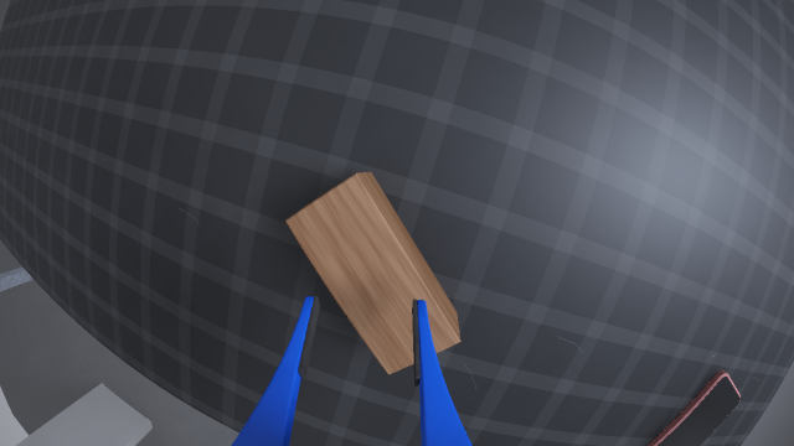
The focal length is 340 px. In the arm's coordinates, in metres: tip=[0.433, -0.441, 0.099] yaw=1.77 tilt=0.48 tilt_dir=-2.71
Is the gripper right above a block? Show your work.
Block: pixel (374, 269)
Where the gripper would land: (375, 283)
Error right in the picture ~ 0.000 m
Error up in the picture ~ 0.007 m
Picture right, in the arm's axes = (cos(yaw), sin(yaw)) = (cos(1.77), sin(1.77)) = (-0.198, 0.980)
Picture up, in the arm's axes = (-sin(yaw), cos(yaw)) = (-0.980, -0.198)
Move = error right * picture right + error up * picture up = 0.000 * (-0.198, 0.980) + 0.007 * (-0.980, -0.198) = (-0.007, -0.001) m
Target = tip + move = (0.433, -0.441) + (-0.007, -0.001) = (0.426, -0.442) m
Distance to move = sqrt((-0.007)**2 + (-0.001)**2) = 0.007 m
Lined up (within 0.02 m)? 0.007 < 0.02, so yes
